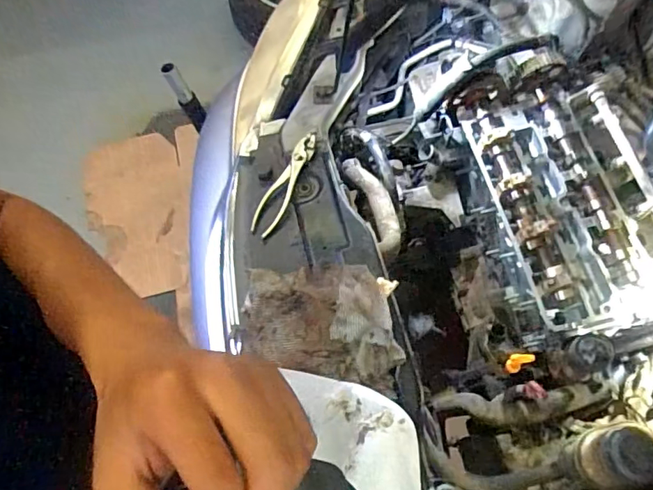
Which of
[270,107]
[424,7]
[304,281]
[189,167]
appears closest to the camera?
[304,281]

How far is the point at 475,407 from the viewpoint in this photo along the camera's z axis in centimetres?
91.4

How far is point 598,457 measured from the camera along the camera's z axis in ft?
2.177

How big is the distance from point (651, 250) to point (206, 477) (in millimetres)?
920

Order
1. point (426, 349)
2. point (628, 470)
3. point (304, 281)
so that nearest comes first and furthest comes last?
point (628, 470)
point (304, 281)
point (426, 349)

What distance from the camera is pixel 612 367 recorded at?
87.7 centimetres

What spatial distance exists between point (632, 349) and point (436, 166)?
0.498 meters

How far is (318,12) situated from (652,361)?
878mm

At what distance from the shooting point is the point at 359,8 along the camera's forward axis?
100.8 centimetres

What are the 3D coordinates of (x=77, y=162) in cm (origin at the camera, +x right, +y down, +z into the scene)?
(-98.5, -32.4, 207.1)

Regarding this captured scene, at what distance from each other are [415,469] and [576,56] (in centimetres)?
89.5

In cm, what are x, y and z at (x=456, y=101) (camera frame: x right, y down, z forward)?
(24.1, -26.4, 96.8)

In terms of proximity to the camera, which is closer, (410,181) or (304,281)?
(304,281)

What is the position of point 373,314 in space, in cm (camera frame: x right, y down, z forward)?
(6.9, 10.3, 74.8)

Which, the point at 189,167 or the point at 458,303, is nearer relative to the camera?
the point at 458,303

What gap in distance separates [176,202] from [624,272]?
141.0cm

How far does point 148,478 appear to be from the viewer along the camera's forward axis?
0.241 m

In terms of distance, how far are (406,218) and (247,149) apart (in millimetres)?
382

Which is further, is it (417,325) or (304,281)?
(417,325)

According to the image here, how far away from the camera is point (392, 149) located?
1.120 metres

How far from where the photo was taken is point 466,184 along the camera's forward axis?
1.070 metres

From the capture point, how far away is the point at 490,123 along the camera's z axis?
0.931 m

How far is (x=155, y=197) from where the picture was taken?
187.2 centimetres
